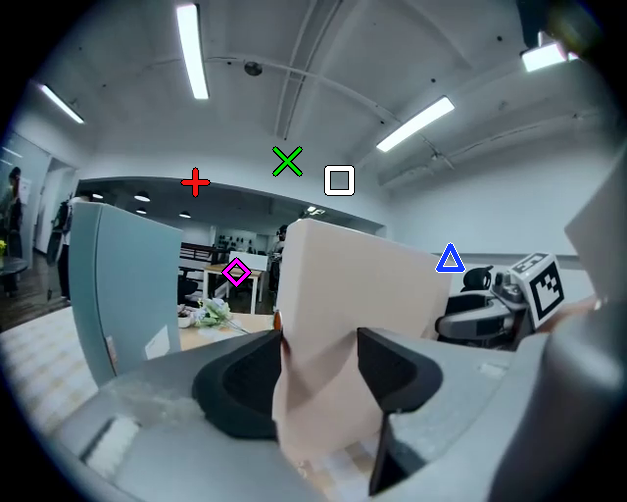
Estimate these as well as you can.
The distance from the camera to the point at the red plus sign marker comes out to 2.09 m.
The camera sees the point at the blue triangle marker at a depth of 2.05 m.
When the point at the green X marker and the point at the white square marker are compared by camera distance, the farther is the point at the white square marker.
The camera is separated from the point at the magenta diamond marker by 1.89 m.
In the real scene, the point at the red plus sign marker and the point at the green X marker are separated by 1.79 m, point to point.
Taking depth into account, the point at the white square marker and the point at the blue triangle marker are 2.58 m apart.
